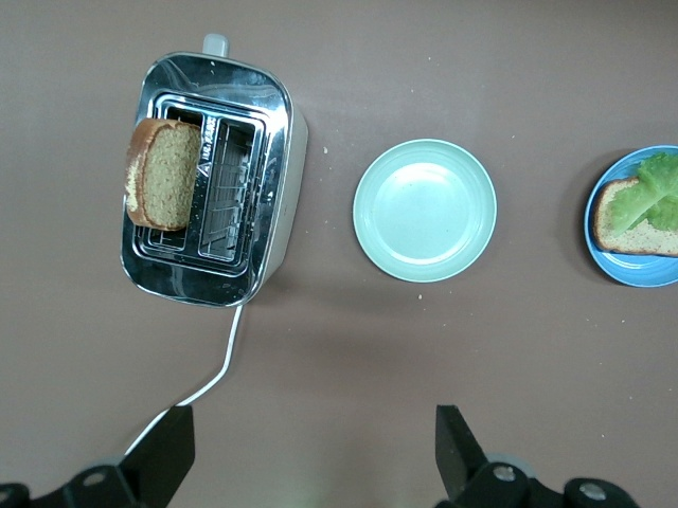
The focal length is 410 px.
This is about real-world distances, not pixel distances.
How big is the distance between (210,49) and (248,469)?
2.008 feet

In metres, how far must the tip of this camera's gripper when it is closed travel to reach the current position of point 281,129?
0.30

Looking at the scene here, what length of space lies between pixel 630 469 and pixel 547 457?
13.8cm

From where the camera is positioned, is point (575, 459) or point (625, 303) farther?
point (575, 459)

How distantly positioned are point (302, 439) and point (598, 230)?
54.4 cm

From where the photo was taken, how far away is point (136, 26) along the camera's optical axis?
55.2cm

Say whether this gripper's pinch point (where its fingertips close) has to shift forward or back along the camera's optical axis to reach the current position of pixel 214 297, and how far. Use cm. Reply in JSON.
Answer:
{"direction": "forward", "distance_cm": 26.3}

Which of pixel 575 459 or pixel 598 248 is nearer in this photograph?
pixel 598 248

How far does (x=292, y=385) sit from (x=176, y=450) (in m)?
0.52

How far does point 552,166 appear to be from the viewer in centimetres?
58.2

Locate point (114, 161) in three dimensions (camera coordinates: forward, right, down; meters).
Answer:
(0.582, -0.325, -0.139)

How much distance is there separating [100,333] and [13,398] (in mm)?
183

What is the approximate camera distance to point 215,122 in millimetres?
396

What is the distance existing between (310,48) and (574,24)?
0.36 m

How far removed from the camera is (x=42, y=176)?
1.923 feet

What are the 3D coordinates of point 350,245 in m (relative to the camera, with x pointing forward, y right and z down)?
(0.601, 0.011, -0.020)

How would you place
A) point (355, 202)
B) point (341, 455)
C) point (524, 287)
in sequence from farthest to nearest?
point (341, 455) → point (524, 287) → point (355, 202)

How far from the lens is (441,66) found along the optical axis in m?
0.56

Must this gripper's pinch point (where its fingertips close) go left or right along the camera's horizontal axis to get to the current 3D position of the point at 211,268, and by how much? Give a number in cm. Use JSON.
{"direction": "left", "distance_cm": 12.4}

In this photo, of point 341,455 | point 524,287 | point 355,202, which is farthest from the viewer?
point 341,455

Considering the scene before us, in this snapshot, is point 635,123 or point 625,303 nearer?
point 635,123

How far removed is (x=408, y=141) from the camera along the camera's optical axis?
22.69 inches

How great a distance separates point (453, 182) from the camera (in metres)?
0.58

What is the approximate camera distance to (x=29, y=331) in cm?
62.6

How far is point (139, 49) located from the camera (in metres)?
0.56

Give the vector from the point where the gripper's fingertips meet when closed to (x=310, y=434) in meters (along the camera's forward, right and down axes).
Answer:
(0.490, -0.040, 0.219)

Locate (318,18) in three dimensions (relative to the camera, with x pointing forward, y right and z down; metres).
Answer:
(0.550, -0.033, -0.324)
